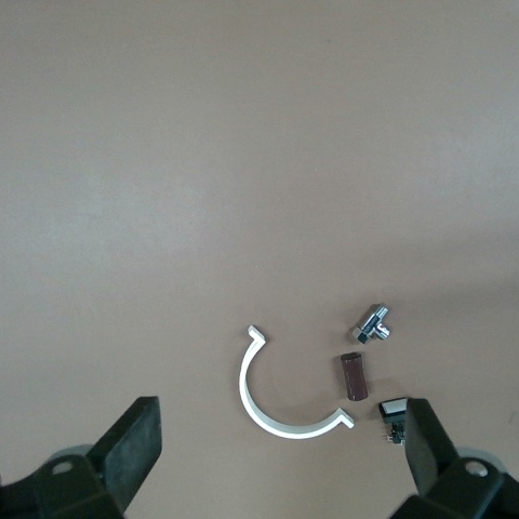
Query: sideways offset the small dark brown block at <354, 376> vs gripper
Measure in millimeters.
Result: right 71 millimetres
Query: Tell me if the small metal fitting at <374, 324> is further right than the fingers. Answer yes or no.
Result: yes
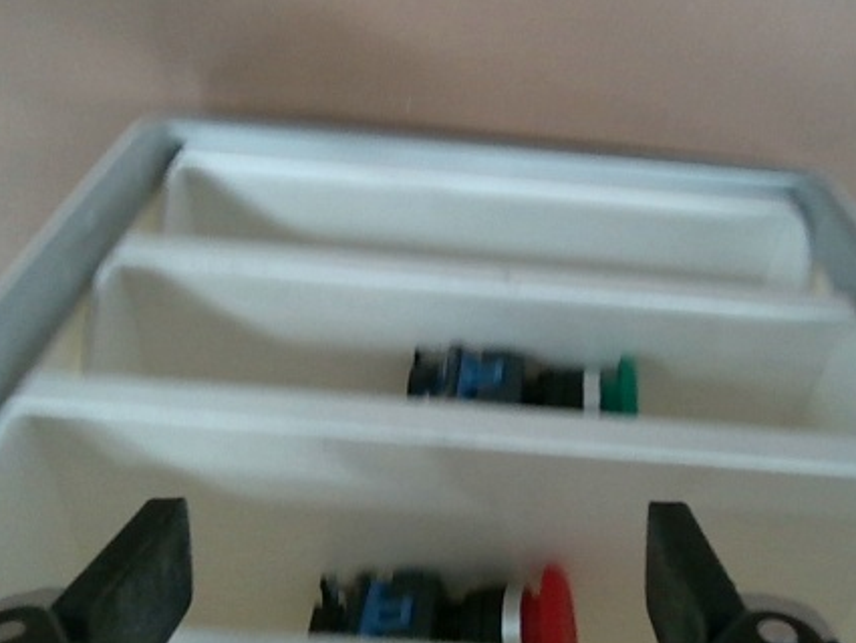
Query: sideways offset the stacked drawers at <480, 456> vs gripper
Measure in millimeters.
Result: right 14 millimetres
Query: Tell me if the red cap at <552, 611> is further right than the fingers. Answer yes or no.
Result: yes
